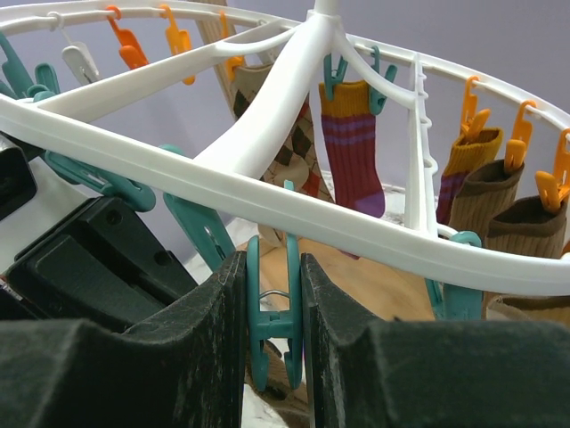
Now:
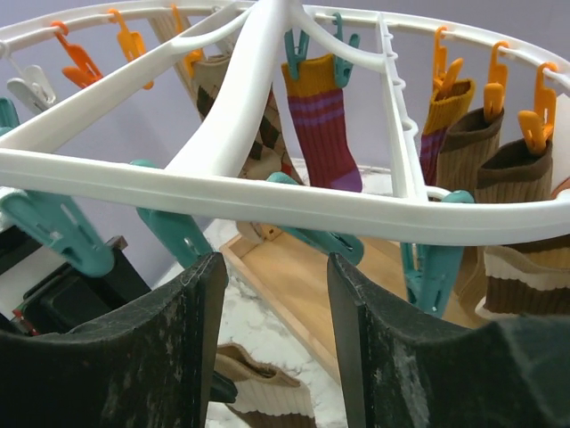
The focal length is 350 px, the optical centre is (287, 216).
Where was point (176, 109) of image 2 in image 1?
[208, 108]
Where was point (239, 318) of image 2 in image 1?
hidden
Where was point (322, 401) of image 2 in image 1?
hidden
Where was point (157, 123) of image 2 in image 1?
[188, 120]
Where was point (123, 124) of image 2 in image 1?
[156, 117]
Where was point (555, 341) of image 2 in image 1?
on the gripper
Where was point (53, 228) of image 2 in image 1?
moved
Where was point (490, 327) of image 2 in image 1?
on the gripper
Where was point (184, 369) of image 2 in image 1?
on the gripper
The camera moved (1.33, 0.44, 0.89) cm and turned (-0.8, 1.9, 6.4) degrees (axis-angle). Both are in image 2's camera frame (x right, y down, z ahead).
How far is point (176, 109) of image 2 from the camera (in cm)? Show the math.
Match in image 1: (208, 108)
Lens distortion: small
With the camera's turn undone = (208, 108) rotated by (0.8, -1.9, -6.4) degrees = (183, 112)
Parallax in x = 183 - 176 = 7 px, too small to triangulate
Depth by eye ≈ 77.3 cm
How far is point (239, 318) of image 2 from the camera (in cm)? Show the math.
Match in image 1: hidden, so can't triangulate
Depth by eye ≈ 64.7 cm
